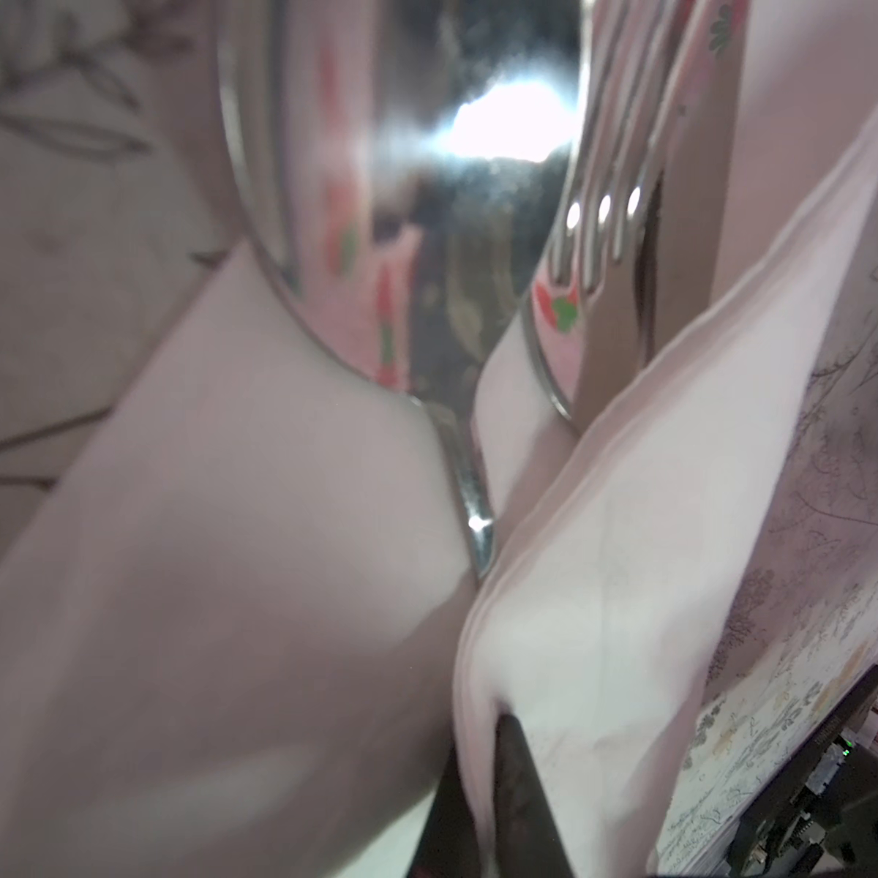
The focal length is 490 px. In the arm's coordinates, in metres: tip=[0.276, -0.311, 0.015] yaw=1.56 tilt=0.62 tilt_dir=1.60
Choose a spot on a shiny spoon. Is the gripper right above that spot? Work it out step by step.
Shiny spoon: at (418, 191)
Going straight down, the gripper lands at: (472, 724)
Offset right in the picture ≈ -0.009 m
Offset up in the picture ≈ 0.088 m
Picture right, in the arm's axes = (cos(yaw), sin(yaw)) = (cos(1.56), sin(1.56)) = (0.011, 1.000)
Picture up, in the arm's axes = (-sin(yaw), cos(yaw)) = (-1.000, 0.011)
Move = offset right × picture right + offset up × picture up = -0.009 × (0.011, 1.000) + 0.088 × (-1.000, 0.011) = (-0.088, -0.008) m
Target = tip + move = (0.276, -0.311) + (-0.088, -0.008) = (0.188, -0.319) m
Length of the move = √((-0.088)² + (-0.008)²) = 0.088 m
Lined up (within 0.02 m)? 0.088 ≥ 0.02, so no
